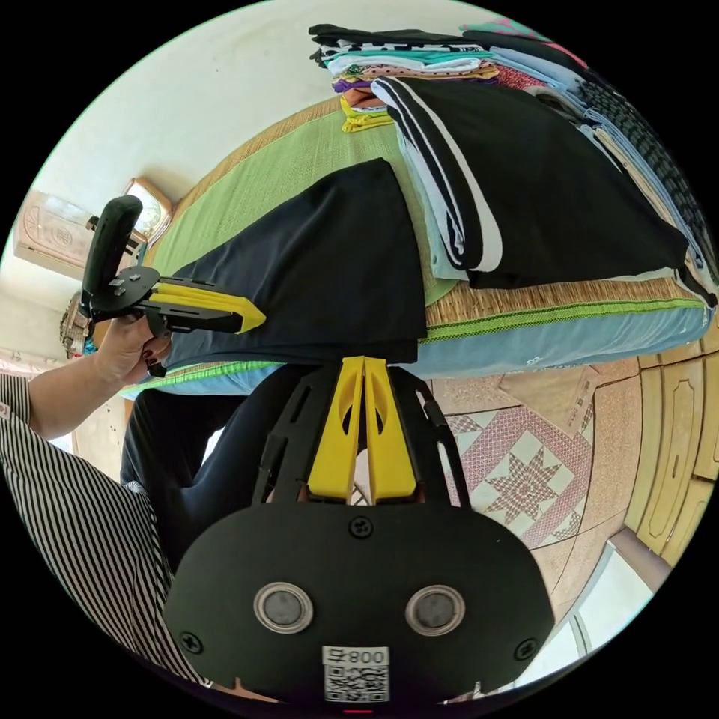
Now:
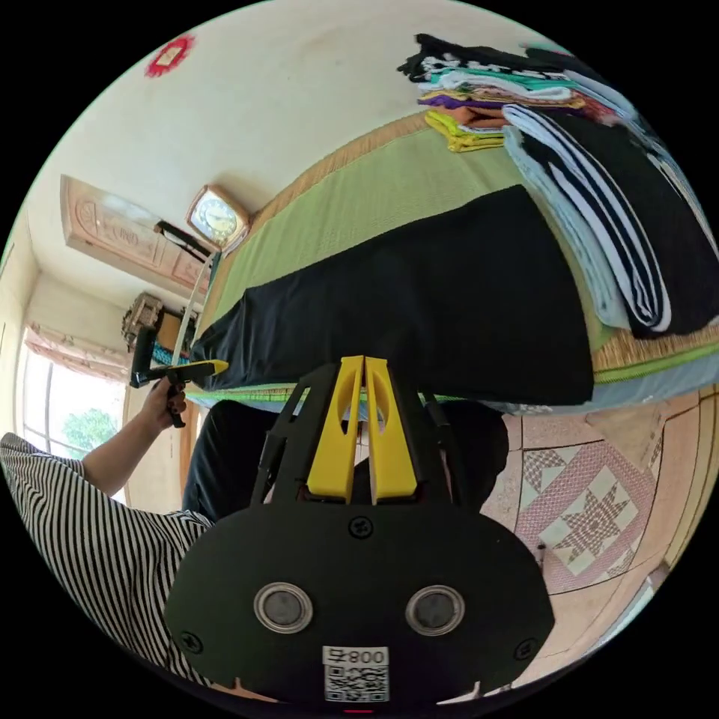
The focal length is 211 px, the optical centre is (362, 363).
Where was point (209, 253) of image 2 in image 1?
[136, 244]
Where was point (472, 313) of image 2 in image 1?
[307, 278]
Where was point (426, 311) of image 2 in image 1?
[274, 281]
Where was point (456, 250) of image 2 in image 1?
[308, 223]
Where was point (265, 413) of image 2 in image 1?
[182, 394]
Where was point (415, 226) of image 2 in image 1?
[285, 205]
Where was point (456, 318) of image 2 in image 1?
[294, 284]
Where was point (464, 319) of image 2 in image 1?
[300, 284]
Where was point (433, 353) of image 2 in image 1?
[273, 318]
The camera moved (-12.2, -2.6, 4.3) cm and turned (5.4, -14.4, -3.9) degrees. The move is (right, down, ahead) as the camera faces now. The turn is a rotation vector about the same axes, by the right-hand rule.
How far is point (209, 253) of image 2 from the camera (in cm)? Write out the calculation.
Match in image 1: (136, 244)
Lens distortion: too large to triangulate
Depth ≈ 108.0 cm
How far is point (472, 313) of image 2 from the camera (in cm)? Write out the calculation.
Match in image 1: (307, 278)
Lens distortion: too large to triangulate
Depth ≈ 21.5 cm
